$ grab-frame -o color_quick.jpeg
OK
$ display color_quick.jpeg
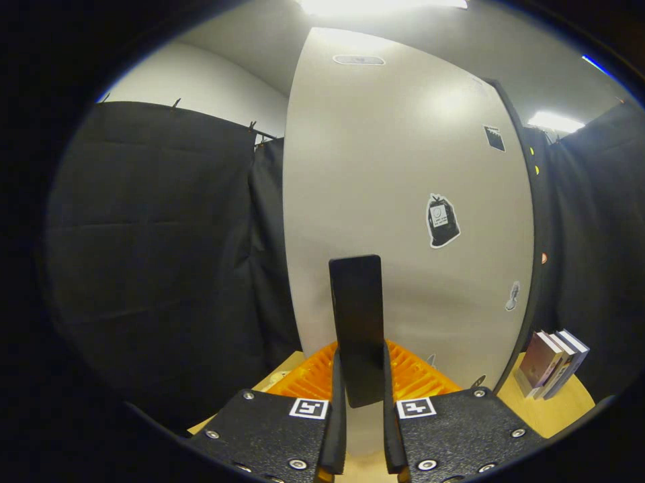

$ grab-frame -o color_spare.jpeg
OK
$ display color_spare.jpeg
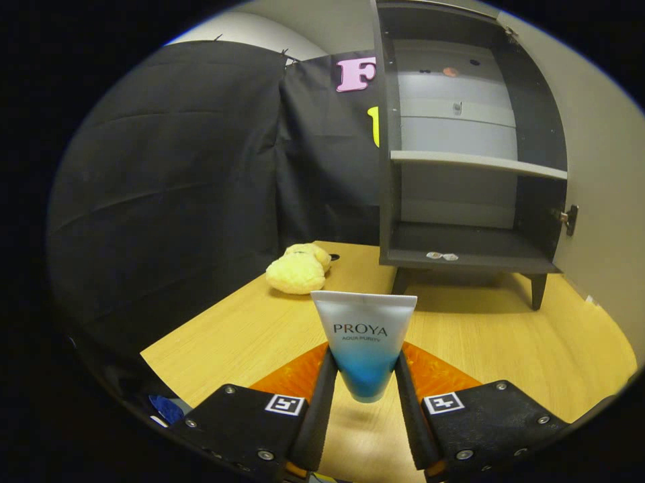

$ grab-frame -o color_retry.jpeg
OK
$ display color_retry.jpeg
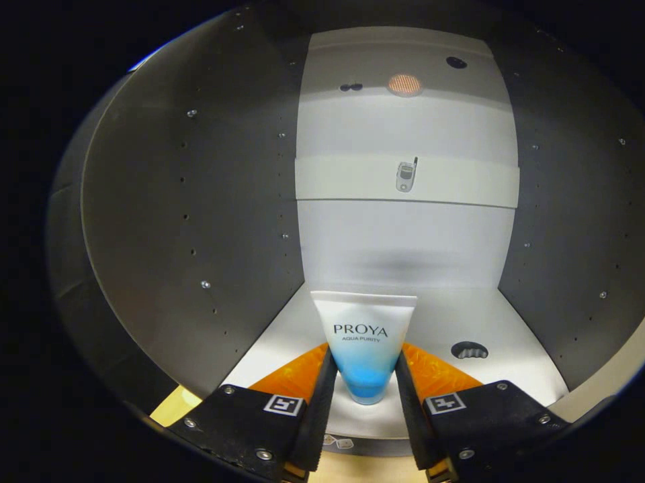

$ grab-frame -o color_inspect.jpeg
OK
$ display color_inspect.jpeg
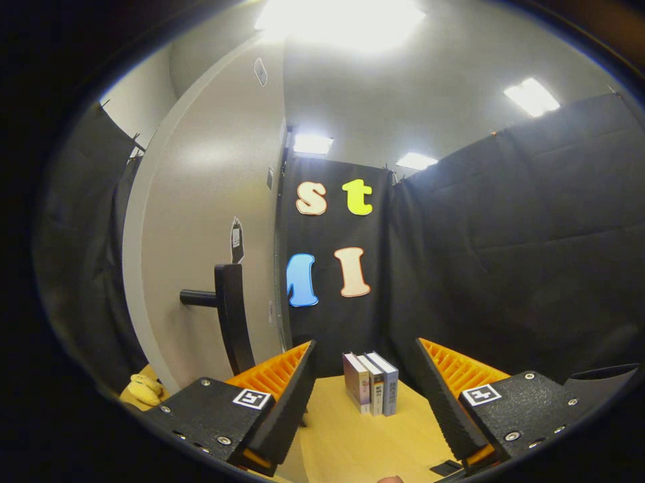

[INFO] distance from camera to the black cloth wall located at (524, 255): 468 millimetres.
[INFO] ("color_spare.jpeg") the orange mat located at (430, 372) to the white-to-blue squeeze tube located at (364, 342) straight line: 41 millimetres.
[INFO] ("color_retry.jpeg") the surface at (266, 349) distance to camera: 217 millimetres.
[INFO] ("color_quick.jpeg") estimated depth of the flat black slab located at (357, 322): 119 millimetres.
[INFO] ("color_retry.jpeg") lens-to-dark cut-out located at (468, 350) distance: 171 millimetres.
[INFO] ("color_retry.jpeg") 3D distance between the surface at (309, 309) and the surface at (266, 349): 94 millimetres.
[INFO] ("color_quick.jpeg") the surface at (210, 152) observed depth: 1018 millimetres.
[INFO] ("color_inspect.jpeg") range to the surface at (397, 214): 1142 millimetres.
